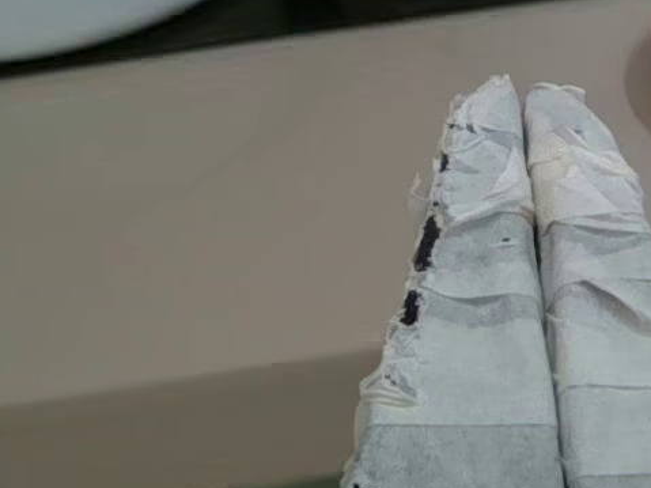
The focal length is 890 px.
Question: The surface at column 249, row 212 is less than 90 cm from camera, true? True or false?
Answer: True

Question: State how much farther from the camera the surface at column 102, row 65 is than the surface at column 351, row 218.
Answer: 15.6 cm

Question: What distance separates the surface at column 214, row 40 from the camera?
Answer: 59.6 cm

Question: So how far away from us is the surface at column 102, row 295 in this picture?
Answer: 43.8 cm

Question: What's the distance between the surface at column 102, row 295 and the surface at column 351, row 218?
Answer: 12.2 cm

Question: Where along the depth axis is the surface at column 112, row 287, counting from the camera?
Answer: 44.1 cm

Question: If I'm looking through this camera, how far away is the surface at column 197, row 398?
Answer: 39.8 cm

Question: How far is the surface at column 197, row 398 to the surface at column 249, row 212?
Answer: 10.5 cm

